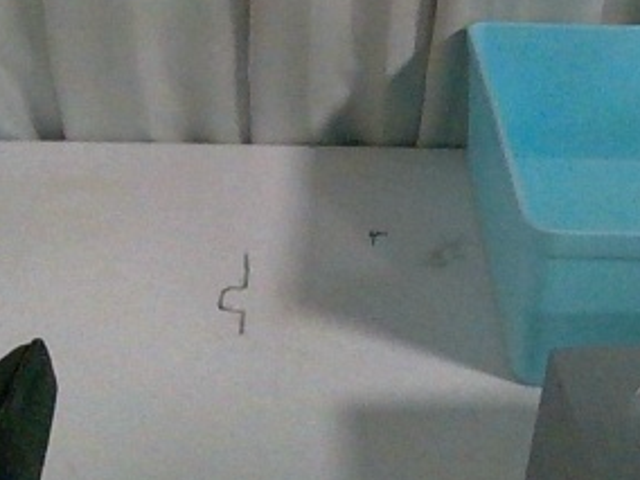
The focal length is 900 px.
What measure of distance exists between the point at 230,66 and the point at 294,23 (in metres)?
0.058

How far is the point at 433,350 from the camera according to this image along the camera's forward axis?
1.589 feet

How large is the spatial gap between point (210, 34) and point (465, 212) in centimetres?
20.5

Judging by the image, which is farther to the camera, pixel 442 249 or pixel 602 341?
pixel 442 249

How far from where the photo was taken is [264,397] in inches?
17.98

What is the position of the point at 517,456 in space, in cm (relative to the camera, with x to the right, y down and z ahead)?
(9.2, 10.0, 42.8)

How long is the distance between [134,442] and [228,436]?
0.146 ft

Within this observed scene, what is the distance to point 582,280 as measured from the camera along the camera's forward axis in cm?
41.1

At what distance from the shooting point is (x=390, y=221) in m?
0.573

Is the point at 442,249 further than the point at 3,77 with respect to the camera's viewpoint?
No

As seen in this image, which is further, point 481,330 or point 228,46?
point 228,46

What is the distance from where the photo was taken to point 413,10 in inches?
22.72

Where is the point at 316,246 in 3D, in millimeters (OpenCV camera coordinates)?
(-2, 3, 553)

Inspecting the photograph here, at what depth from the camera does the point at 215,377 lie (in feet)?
1.534

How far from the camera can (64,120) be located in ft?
2.068

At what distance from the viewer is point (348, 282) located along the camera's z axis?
52.7 centimetres

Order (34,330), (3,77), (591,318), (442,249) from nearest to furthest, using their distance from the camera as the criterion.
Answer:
(591,318) → (34,330) → (442,249) → (3,77)

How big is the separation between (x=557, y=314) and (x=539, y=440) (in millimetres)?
65

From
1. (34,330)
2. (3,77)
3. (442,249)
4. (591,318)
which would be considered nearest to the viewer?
(591,318)

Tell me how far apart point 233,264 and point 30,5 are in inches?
8.68

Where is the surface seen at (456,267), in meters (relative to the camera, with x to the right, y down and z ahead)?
(0.081, 0.015, 0.539)

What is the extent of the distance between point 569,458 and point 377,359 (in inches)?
5.86

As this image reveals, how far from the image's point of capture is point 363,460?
42.5 cm
